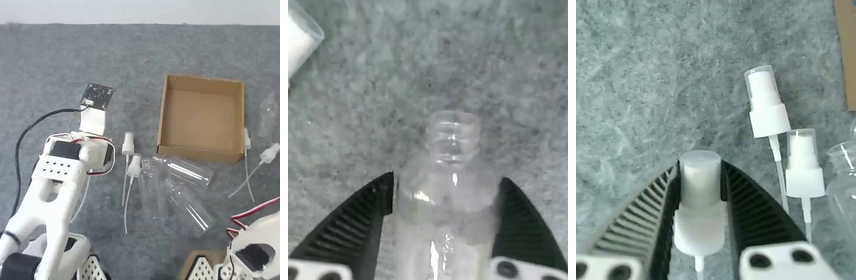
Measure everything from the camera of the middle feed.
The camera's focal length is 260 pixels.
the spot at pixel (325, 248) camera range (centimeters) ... 8.1
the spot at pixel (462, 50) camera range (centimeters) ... 10.3
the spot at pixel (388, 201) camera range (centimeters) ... 11.2
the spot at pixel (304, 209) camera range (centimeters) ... 13.2
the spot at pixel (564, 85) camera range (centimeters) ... 10.9
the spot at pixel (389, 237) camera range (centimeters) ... 14.0
